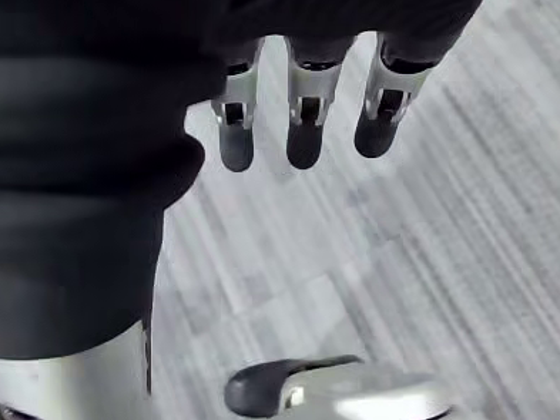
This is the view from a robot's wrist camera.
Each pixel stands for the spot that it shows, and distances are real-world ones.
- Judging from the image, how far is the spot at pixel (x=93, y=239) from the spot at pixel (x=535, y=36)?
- 75.4 cm
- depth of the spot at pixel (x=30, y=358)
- 6.0 cm
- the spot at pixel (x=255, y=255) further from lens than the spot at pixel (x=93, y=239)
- yes
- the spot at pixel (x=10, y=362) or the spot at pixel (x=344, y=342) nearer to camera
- the spot at pixel (x=10, y=362)
